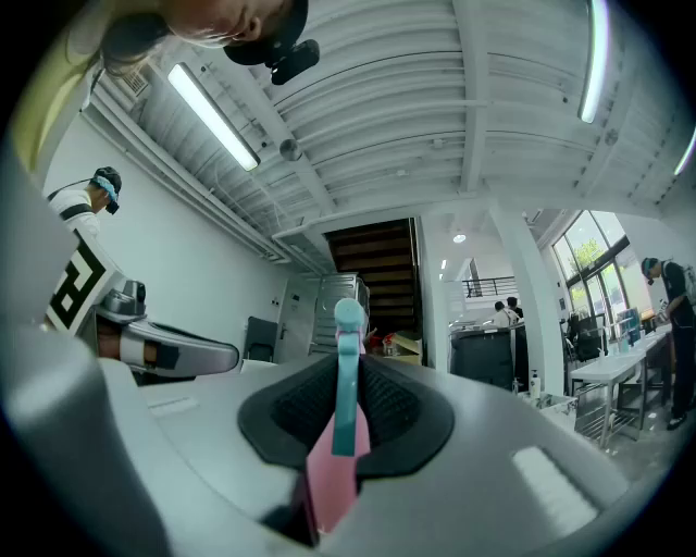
Operator: does the surface at [363, 143] sit further than 3m away from the lens
1. Yes
2. No
Robot: 2
Operator: what's the real distance the surface at [363, 143] to the surface at [386, 140]
1. 0.22m
2. 0.37m
Robot: 1
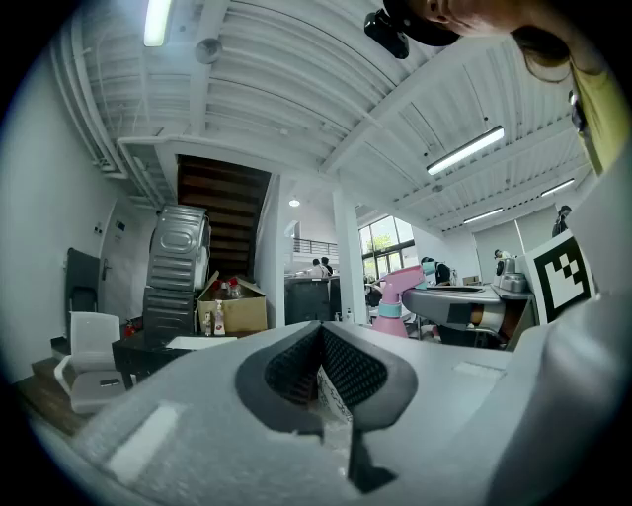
Operator: does the surface at [256, 226] sit further than 1.3m away from the lens
1. Yes
2. No
Robot: 1
Operator: what's the real distance the surface at [241, 301] to the surface at [217, 131]
1. 1.06m
2. 1.85m
Robot: 2
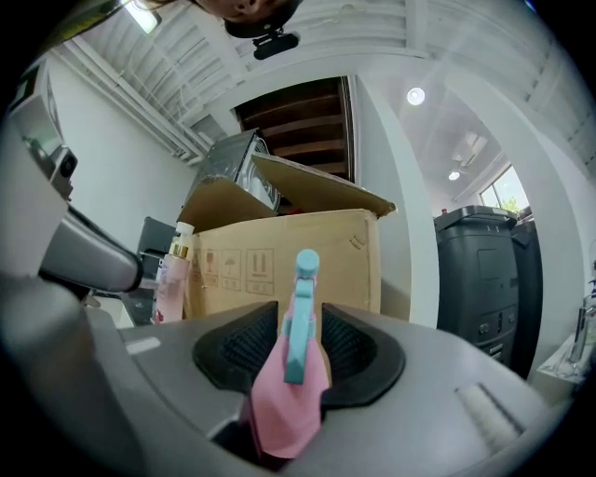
Operator: does the surface at [376, 197] sit further than 0.066m away from the lens
1. No
2. Yes
Robot: 2
Operator: what's the real distance the surface at [310, 129] to the surface at [338, 298]
1. 2.75m
2. 1.72m
Robot: 2
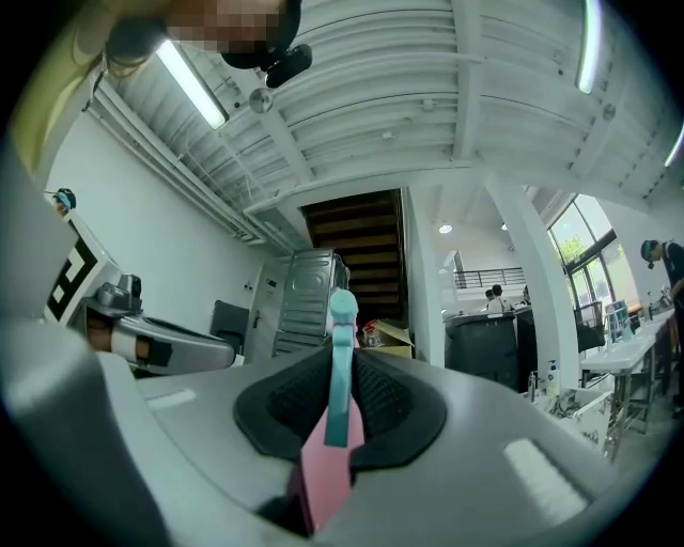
Operator: does the surface at [291, 170] sit further than 4m away from the lens
1. No
2. Yes
Robot: 1
Operator: what's the real distance the surface at [203, 302] to the surface at [431, 134]
1. 5.30m
2. 3.44m
3. 2.23m
Robot: 2
